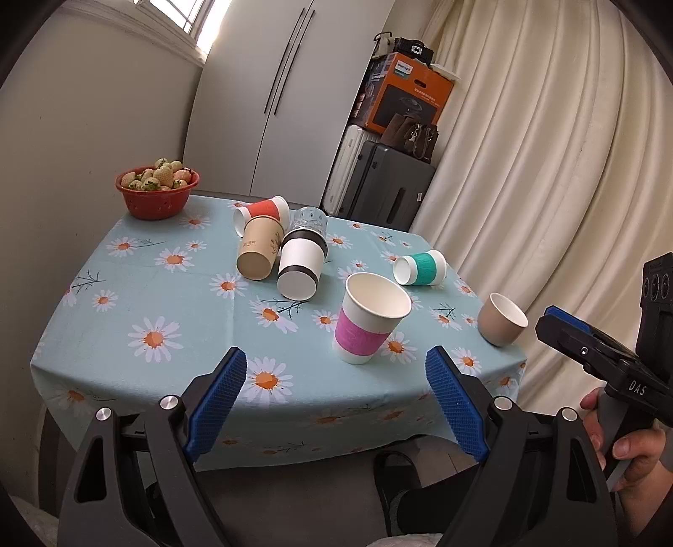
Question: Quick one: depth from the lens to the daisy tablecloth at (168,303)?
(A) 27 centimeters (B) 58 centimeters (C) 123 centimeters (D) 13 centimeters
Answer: A

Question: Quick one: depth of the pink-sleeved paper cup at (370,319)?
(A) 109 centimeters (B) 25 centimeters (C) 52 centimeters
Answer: B

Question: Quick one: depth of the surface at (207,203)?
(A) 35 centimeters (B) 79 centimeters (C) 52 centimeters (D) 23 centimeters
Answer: C

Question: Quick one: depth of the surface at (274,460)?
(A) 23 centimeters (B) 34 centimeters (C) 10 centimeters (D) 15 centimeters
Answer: B

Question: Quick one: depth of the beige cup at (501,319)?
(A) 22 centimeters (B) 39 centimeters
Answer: B

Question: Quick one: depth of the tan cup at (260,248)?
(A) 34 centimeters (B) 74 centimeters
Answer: A

